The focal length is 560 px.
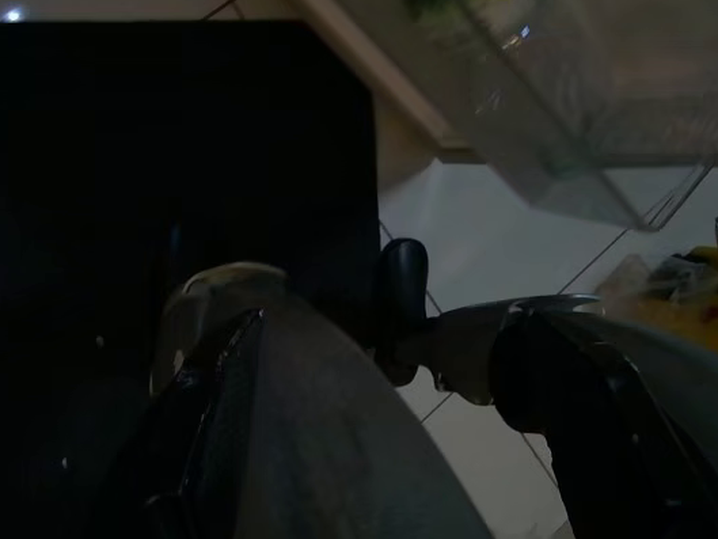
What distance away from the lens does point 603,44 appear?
1.058 ft

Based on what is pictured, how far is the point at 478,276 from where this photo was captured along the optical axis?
2.426ft

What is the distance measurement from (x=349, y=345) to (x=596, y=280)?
0.742 meters

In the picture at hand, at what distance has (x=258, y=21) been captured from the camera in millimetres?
603

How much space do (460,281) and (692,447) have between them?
662 mm

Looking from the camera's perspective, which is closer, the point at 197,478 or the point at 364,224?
the point at 197,478

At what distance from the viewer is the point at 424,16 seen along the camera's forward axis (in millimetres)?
306

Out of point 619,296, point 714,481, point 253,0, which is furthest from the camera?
point 619,296

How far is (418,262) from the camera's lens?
598mm

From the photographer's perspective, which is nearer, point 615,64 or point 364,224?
point 615,64

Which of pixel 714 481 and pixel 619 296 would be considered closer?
pixel 714 481

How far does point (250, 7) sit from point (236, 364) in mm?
595

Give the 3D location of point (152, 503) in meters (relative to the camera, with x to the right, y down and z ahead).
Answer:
(-0.025, 0.028, 0.068)

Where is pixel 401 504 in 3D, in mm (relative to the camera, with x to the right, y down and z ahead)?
(8, 44, 106)

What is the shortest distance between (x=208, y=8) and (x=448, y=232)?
0.384 m

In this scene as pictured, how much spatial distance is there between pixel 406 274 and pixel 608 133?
283 millimetres

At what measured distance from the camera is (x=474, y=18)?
0.924ft

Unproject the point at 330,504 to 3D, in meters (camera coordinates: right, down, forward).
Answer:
(-0.005, 0.044, 0.104)

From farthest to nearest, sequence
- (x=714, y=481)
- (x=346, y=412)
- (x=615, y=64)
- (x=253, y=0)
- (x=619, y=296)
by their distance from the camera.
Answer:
(x=619, y=296), (x=253, y=0), (x=615, y=64), (x=346, y=412), (x=714, y=481)

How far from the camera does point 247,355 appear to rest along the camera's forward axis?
105mm

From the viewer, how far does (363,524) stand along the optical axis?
10.1cm

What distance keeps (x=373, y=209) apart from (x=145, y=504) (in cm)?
61.0

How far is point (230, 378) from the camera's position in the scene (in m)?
0.092
